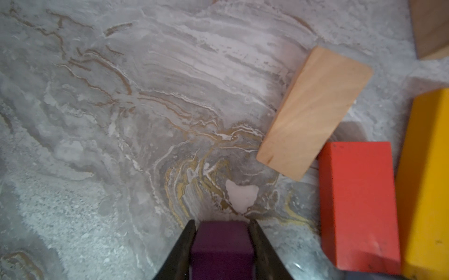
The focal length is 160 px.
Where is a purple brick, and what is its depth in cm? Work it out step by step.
Pixel: (222, 251)
Endpoints: (190, 250), (253, 250)
Span in pixels = 253 - 190 = 63 px
Real span ~ 2.8 cm
Depth = focal length * real span / span in pixels = 160 * 2.8 / 63 = 7.1 cm
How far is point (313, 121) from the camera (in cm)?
8.4
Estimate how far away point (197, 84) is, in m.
0.110
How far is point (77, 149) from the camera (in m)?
0.116
